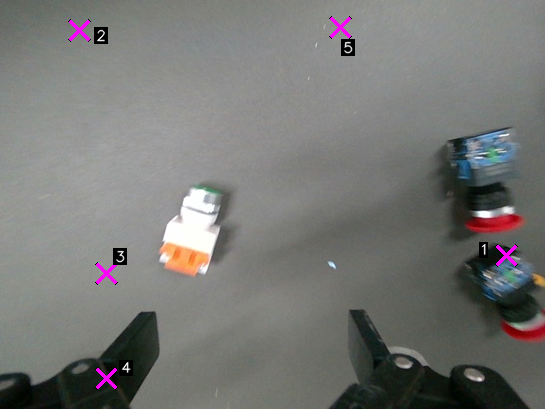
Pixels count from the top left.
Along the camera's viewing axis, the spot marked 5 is 251 millimetres out.
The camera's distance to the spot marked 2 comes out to 241 millimetres.
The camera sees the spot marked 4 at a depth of 99 millimetres.
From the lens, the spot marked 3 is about 275 millimetres away.
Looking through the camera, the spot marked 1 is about 267 millimetres away.
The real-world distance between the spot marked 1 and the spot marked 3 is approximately 330 millimetres.
